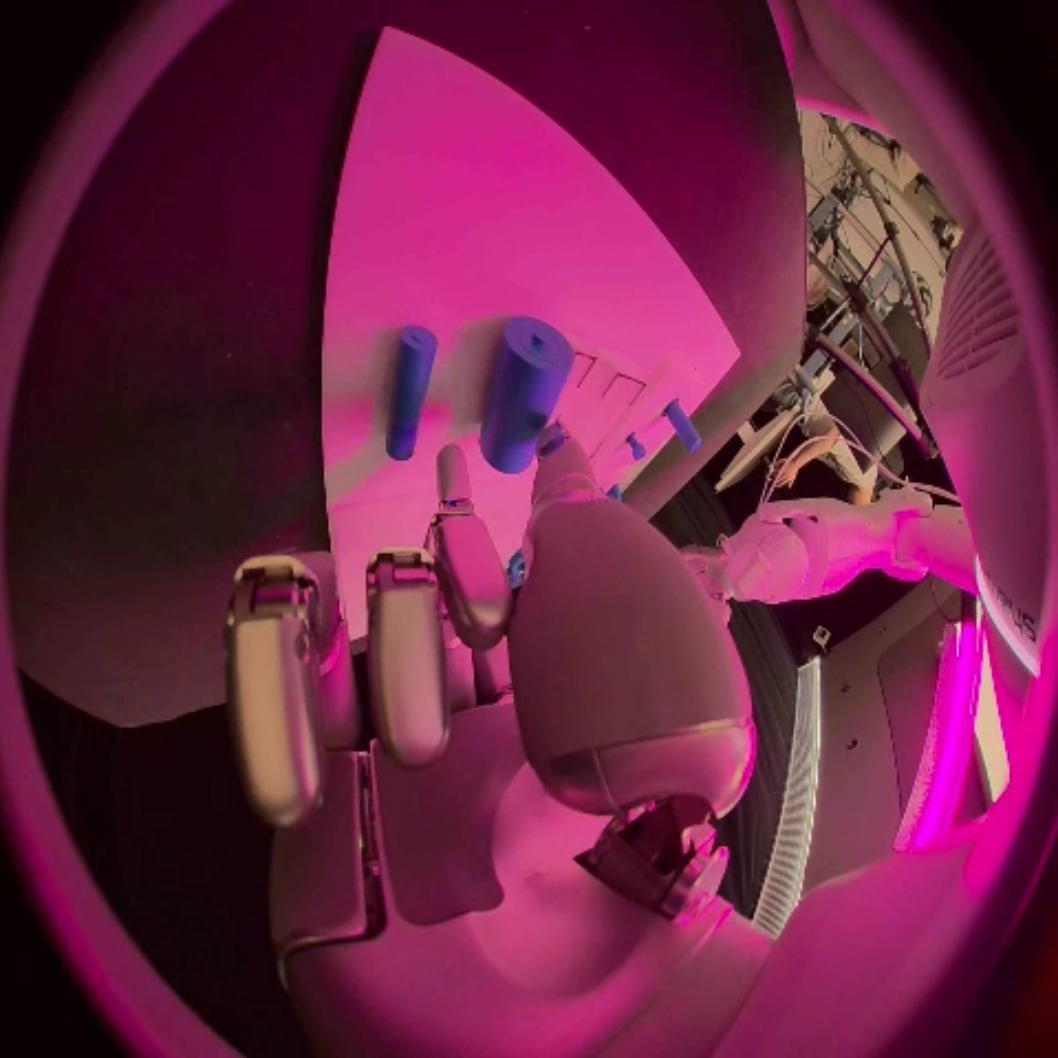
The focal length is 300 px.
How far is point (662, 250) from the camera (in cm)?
12.4
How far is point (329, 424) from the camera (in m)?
0.110
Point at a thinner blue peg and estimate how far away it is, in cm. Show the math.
Position in the image: (406, 391)
Endpoints: (402, 460), (419, 327)
Apparent size = sqrt((419 - 402)^2 + (460 - 327)^2) = 134 px
Real size: about 5.0 cm
Distance from the camera = focal length * real size / apparent size = 300 * 5.0 / 134 = 11.2 cm
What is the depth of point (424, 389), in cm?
10.9
